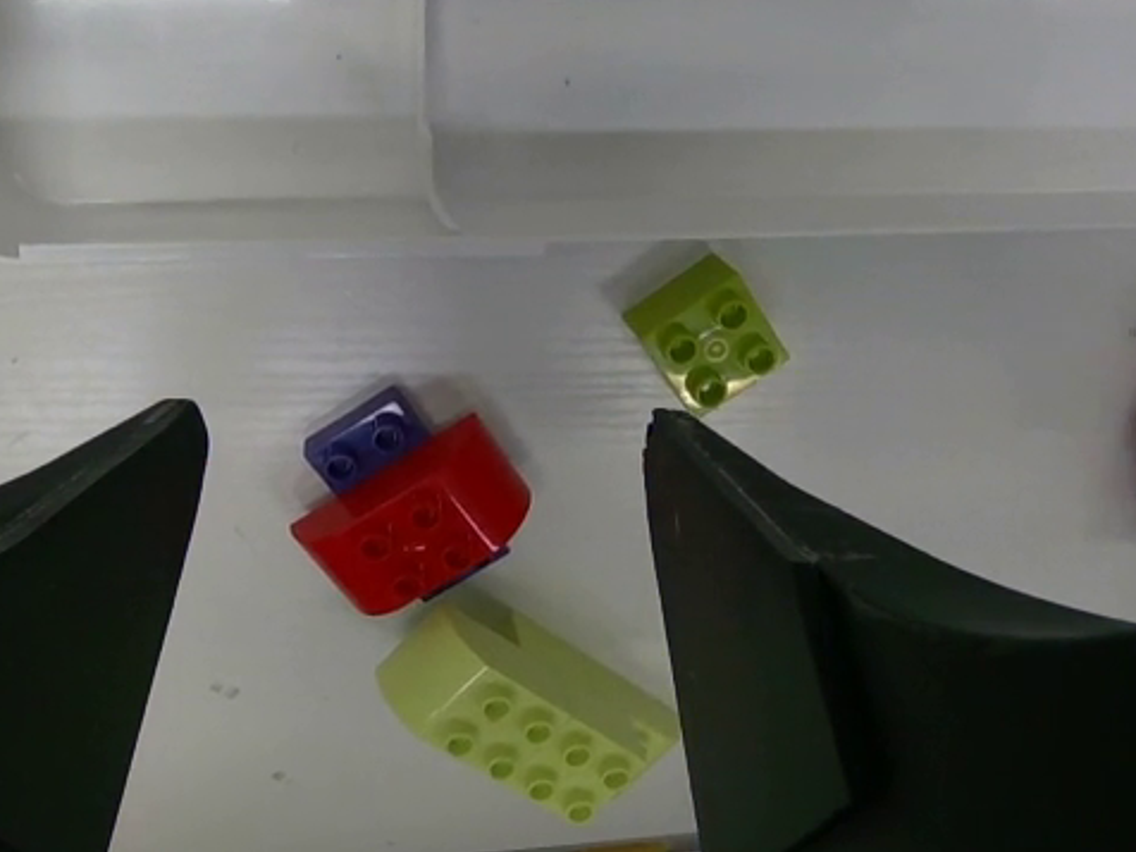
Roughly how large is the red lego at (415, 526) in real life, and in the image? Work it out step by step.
Real size ≈ 5.8 cm
Edges: (332, 578), (511, 468)
Size in the image = √((511 - 332)² + (578 - 468)²) = 210 px
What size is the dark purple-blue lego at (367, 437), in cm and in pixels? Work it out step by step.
Real size ≈ 3.2 cm
Edges: (316, 470), (413, 410)
Size in the image = √((413 - 316)² + (470 - 410)²) = 114 px
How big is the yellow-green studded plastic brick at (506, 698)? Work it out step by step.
Real size ≈ 8.1 cm
Edges: (408, 637), (635, 778)
Size in the image = √((635 - 408)² + (778 - 637)²) = 267 px
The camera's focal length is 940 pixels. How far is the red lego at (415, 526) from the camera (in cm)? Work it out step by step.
Depth = focal length × real size / size in the image = 940 × 5.8 / 210 = 26.0 cm
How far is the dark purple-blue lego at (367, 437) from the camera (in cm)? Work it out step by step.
Depth = focal length × real size / size in the image = 940 × 3.2 / 114 = 26.4 cm
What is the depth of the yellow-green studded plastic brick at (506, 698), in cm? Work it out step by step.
Depth = focal length × real size / size in the image = 940 × 8.1 / 267 = 28.5 cm
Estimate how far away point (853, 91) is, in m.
0.247
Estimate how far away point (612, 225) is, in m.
0.255
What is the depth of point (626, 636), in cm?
30.9
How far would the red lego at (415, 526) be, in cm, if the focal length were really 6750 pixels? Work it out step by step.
Depth = focal length × real size / size in the image = 6750 × 5.8 / 210 = 186.4 cm
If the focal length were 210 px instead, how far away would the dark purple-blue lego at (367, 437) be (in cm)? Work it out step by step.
Depth = focal length × real size / size in the image = 210 × 3.2 / 114 = 5.9 cm
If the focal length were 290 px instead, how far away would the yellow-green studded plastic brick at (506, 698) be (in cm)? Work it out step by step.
Depth = focal length × real size / size in the image = 290 × 8.1 / 267 = 8.8 cm
